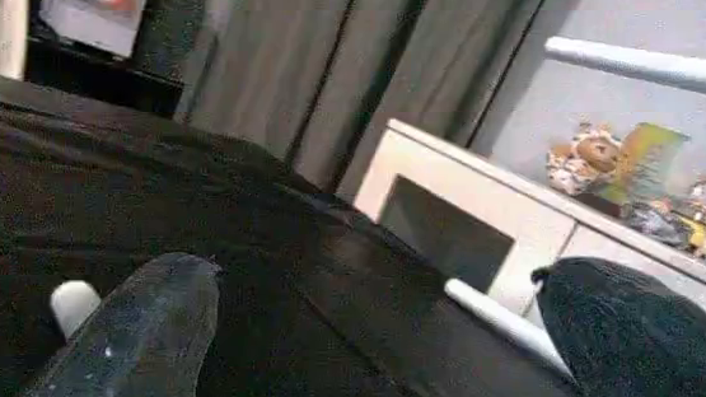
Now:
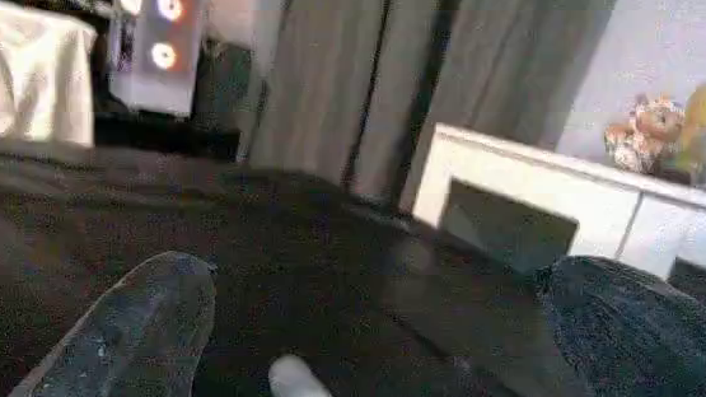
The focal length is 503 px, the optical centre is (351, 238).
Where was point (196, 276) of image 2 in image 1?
on the gripper
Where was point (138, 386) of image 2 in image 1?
on the gripper
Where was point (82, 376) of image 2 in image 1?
on the gripper
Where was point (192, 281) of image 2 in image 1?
on the gripper
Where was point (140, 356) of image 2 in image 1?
on the gripper
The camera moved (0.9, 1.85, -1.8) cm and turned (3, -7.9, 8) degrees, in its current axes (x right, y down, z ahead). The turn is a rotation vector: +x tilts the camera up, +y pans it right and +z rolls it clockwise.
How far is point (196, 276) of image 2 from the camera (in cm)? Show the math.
In image 1: it moves with the camera, so can't triangulate
Depth by eye ~ 8.9 cm
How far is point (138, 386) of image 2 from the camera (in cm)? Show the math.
In image 1: it moves with the camera, so can't triangulate
Depth by eye ~ 6.8 cm
